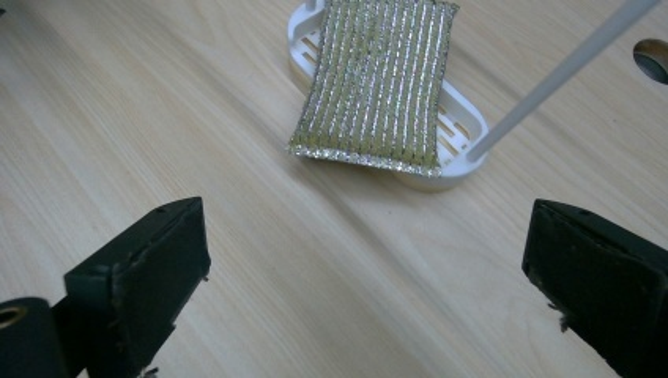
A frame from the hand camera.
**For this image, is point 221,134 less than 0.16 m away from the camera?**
nope

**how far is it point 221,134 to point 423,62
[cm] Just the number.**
14.1

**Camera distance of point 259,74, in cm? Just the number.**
25.4

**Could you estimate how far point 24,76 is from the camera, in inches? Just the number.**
9.5

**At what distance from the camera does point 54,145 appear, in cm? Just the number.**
22.5

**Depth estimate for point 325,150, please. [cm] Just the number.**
20.4

